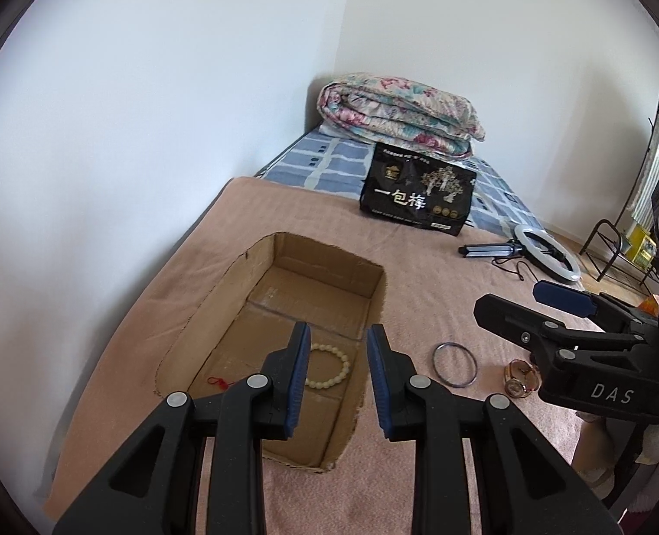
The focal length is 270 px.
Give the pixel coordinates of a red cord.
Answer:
[219,383]

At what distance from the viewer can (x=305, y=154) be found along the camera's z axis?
0.853m

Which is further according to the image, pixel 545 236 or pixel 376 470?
pixel 545 236

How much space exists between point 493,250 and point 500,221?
281 mm

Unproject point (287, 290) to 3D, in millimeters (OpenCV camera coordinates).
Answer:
(-57, 30, 357)

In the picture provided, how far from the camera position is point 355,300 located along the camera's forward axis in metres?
0.367

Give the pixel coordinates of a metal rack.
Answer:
(618,250)

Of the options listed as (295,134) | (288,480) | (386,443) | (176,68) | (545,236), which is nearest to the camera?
(288,480)

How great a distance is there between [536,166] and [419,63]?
1.047 meters

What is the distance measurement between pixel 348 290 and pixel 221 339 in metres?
0.184

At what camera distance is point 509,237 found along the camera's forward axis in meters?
0.625

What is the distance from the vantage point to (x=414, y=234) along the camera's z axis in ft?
1.729

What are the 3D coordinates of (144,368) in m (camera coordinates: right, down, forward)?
(-0.214, 0.117, 0.238)

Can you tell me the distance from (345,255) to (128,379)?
0.319m

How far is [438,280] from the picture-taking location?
431 millimetres

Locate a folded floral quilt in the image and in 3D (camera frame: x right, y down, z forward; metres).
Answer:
[397,115], at (0.281, -0.636, 0.966)

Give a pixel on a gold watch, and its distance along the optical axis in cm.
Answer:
(521,377), 29.1 cm

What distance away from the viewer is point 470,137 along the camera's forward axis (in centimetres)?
94.7

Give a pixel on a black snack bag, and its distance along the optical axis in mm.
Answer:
(419, 198), 516 mm

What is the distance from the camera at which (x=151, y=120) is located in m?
0.263

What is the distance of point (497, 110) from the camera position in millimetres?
1185

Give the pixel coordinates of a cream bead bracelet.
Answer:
[345, 358]

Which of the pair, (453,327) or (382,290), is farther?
(453,327)
